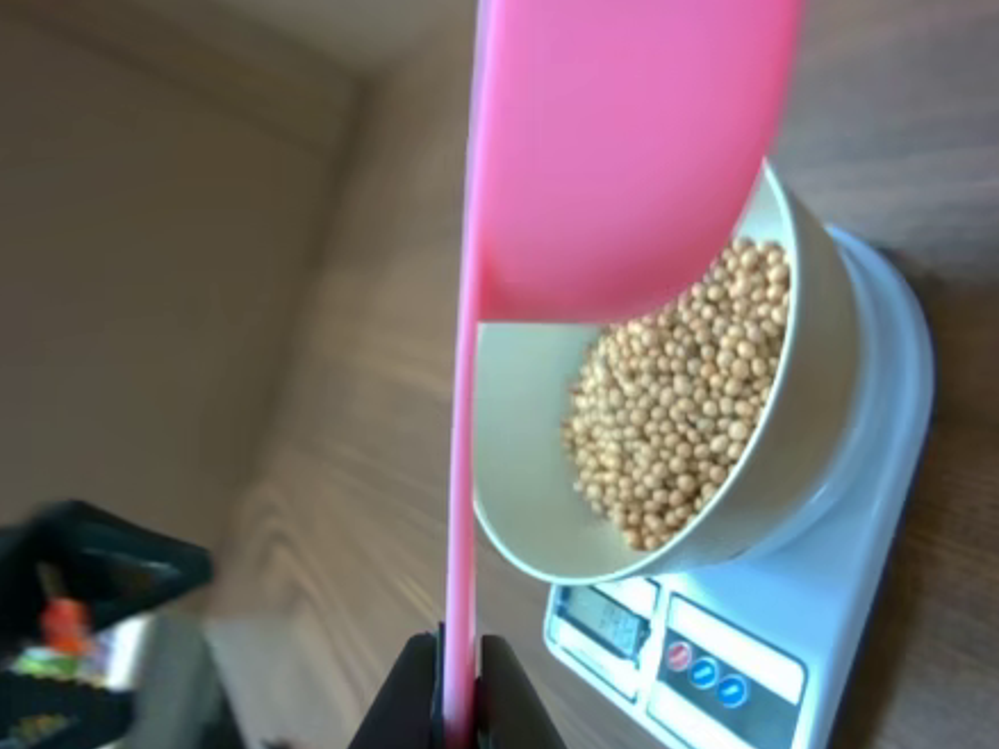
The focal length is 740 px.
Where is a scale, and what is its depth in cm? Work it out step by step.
Position in the image: (713, 647)
Edges: (653, 735), (932, 372)
Apparent size = sqrt((932 - 653)^2 + (735 - 372)^2) = 458 px
True size: about 17.9 cm
Depth = focal length * true size / apparent size = 740 * 17.9 / 458 = 28.9 cm
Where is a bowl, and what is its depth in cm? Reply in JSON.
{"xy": [563, 545], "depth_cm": 28.5}
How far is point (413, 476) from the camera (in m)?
0.586
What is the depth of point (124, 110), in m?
0.898
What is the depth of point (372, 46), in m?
0.908
